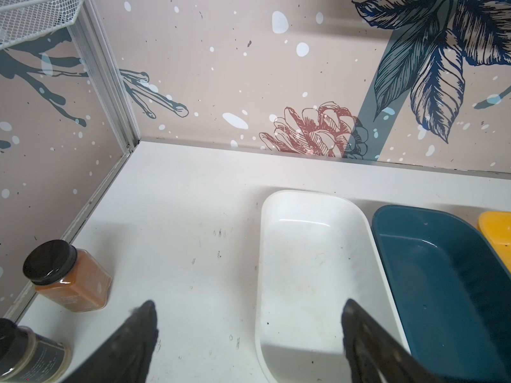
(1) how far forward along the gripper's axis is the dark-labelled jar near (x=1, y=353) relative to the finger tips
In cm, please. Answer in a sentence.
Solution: The axial distance from the jaws to the dark-labelled jar near (x=1, y=353) is 3.8 centimetres.
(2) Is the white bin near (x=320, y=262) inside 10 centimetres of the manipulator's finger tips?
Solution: no
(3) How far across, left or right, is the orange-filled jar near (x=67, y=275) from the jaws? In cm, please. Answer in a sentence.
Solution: Lining my fingers up with the orange-filled jar near (x=67, y=275) takes a sideways move of 19.4 centimetres to the left.
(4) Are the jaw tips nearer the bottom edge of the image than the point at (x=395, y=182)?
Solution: Yes.
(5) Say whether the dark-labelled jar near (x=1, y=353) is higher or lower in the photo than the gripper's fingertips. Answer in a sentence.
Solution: In the photo, the dark-labelled jar near (x=1, y=353) appears lower than the gripper's fingertips.
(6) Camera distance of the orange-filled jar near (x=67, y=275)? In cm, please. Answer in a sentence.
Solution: The camera is separated from the orange-filled jar near (x=67, y=275) by 23.2 centimetres.
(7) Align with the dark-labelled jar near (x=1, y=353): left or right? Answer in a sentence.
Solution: From the hand's current position, the dark-labelled jar near (x=1, y=353) is to the left.
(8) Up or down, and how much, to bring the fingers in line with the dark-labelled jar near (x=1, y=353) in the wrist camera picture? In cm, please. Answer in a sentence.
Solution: The gripper's vertical error to the dark-labelled jar near (x=1, y=353), expressed in its own frame, is 10.7 centimetres down.
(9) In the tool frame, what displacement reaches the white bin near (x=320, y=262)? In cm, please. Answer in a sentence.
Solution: Measured from the fingertips in the gripper's frame, the white bin near (x=320, y=262) lies 11.7 centimetres to the right, 16.9 centimetres down and 19.5 centimetres forward.
